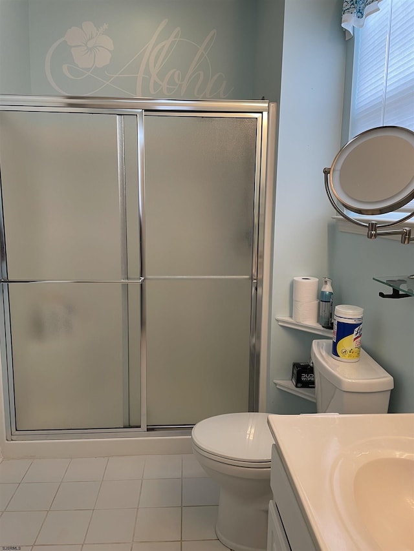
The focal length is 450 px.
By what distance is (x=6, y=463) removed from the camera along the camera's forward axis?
222cm

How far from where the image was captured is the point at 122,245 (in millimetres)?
2154

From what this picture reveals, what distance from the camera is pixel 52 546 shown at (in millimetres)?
1696

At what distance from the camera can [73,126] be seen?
6.75 feet

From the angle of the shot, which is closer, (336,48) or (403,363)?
(403,363)

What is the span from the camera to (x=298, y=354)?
2189mm

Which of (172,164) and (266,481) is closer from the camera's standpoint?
(266,481)

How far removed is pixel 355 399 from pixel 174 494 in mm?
1035

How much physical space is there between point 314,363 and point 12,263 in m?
1.46

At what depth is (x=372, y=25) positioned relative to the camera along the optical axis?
177 centimetres

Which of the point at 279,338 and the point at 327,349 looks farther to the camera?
the point at 279,338

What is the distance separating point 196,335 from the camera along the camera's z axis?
7.40 feet

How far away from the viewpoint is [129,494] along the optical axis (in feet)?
6.57

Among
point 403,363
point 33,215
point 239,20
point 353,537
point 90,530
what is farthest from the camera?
point 239,20

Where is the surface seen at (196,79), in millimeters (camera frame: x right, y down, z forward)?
(-60, -1173, 2697)

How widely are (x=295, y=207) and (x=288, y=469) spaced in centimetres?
140

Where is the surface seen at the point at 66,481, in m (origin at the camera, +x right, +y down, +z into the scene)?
(-0.65, 0.95, 2.08)

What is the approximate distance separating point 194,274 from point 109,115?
0.83 m

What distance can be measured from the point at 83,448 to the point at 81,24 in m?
2.35

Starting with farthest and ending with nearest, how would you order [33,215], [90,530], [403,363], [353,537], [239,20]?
1. [239,20]
2. [33,215]
3. [90,530]
4. [403,363]
5. [353,537]

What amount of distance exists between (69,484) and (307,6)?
2361 millimetres

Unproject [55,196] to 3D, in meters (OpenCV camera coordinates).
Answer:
(-0.71, -0.37, 2.10)

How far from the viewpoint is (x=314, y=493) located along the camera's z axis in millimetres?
811
